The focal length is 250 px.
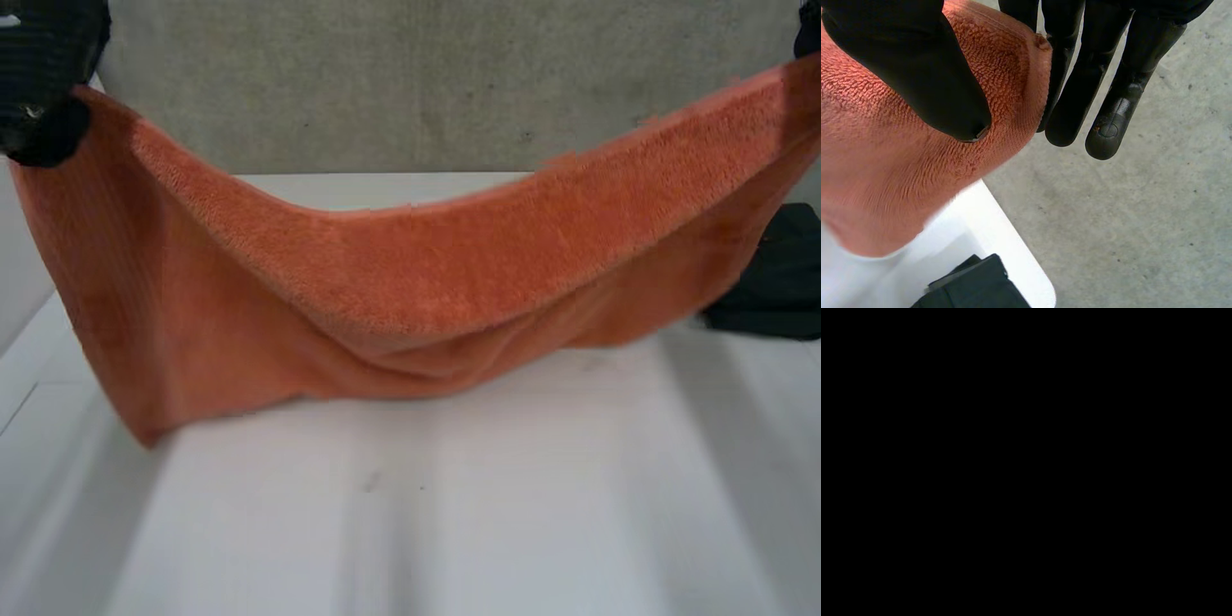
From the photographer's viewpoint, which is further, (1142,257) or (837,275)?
(1142,257)

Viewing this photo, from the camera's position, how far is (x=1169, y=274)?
2.084 feet

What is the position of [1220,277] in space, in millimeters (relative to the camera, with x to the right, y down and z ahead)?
(467, 299, 596)

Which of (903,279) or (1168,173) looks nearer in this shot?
(903,279)

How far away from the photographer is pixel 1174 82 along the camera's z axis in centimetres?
59.0

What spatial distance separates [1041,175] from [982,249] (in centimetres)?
25.7

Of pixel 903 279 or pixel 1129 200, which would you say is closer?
pixel 903 279

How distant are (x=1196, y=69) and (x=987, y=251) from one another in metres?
0.65

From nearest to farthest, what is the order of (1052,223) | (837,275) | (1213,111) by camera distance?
(837,275) → (1213,111) → (1052,223)

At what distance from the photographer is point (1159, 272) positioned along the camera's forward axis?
64.3 centimetres

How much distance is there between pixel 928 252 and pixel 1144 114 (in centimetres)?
57.3

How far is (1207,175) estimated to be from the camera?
1.919ft

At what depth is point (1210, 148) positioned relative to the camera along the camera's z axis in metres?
0.58

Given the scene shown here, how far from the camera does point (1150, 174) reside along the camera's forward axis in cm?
62.8

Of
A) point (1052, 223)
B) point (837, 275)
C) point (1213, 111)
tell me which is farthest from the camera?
point (1052, 223)

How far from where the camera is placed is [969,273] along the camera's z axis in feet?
1.49

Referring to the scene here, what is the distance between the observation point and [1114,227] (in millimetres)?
671

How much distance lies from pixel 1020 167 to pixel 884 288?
0.45 m

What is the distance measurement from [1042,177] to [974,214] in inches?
8.45

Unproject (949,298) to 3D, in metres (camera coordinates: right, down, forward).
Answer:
(-0.117, 0.229, 0.392)

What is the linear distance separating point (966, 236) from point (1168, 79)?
59.9 centimetres

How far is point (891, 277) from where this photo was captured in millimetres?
400

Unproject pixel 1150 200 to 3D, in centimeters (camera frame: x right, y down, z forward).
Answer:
(31.9, 12.3, 63.3)
